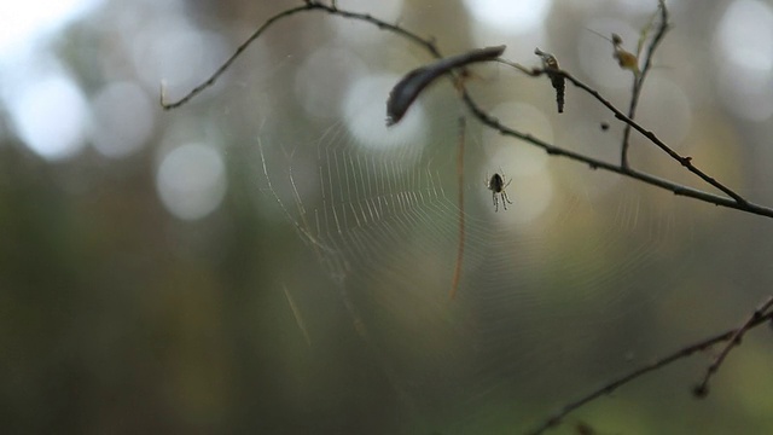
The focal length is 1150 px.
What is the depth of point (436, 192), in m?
0.524
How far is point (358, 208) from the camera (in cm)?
55.9
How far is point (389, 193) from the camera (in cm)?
53.9
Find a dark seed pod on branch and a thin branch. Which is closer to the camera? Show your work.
Dark seed pod on branch: pixel (428, 77), depth: about 34.7 cm
Thin branch: pixel (657, 143), depth: about 38.2 cm
Compare the depths: 34.7 < 38.2
Closer: dark seed pod on branch
